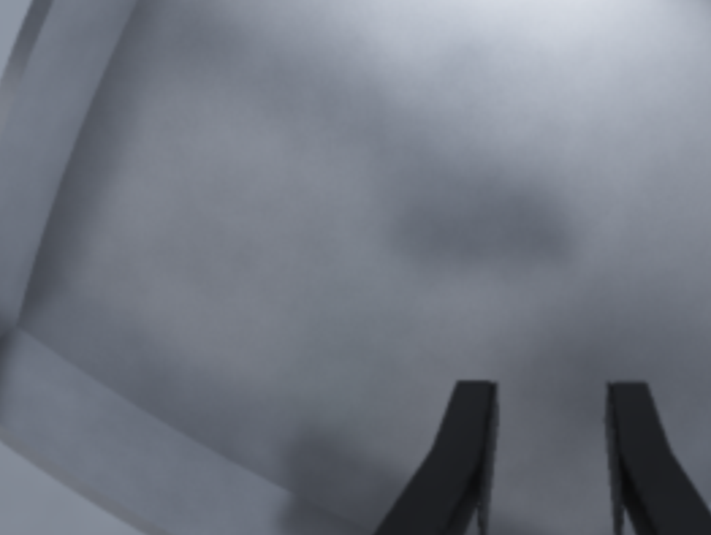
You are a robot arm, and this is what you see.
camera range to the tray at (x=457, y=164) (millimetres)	170
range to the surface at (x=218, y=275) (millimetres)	191
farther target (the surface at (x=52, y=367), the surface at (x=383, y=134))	surface at (x=52, y=367)
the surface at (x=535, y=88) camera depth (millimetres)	161
